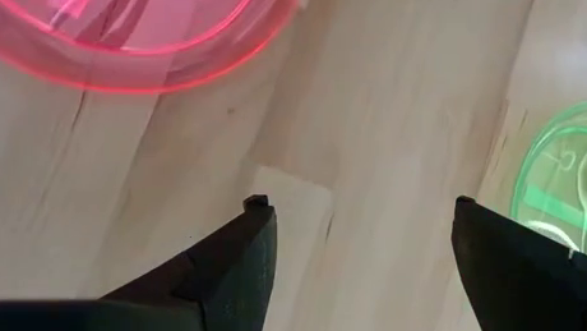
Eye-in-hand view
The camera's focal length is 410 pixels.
Looking through the camera, point x=162, y=95 is about 18.4 centimeters away.
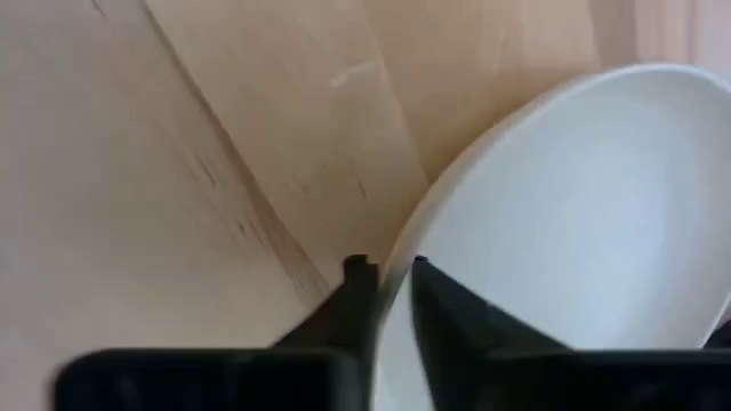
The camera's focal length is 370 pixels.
Looking through the camera, point x=483, y=241 is about 13.0 centimeters away.
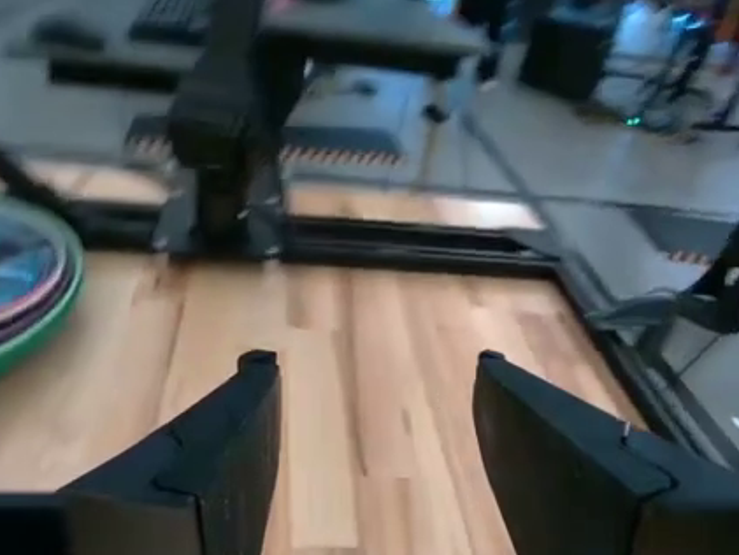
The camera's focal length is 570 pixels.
Looking through the camera, point x=411, y=36 is about 97.1 centimeters away.
